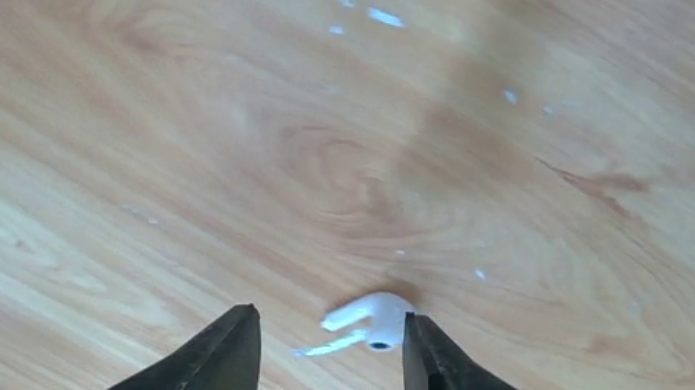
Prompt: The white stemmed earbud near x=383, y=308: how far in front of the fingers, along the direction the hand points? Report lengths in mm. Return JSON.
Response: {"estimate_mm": 32}

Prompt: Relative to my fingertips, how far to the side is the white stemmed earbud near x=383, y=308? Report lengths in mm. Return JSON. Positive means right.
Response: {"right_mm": 16}

